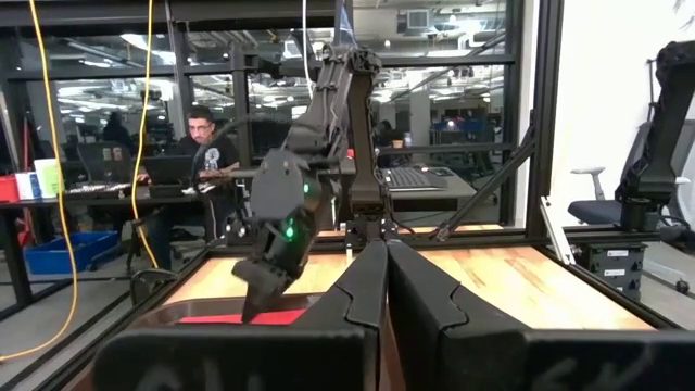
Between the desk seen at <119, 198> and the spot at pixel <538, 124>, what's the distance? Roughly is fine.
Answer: Roughly 2.1 metres in a straight line.
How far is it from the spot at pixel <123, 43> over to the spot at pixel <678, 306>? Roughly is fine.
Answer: The distance is about 5.0 metres.
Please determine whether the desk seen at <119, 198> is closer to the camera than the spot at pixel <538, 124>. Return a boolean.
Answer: False
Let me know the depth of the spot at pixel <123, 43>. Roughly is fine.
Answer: That's 3.4 metres.
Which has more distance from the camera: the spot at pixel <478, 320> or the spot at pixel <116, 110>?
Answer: That's the spot at pixel <116, 110>.
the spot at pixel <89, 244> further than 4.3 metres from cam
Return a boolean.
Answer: False
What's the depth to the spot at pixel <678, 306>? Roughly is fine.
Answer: Roughly 2.2 metres.
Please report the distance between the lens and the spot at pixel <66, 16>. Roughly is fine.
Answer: Estimated at 3.1 metres.
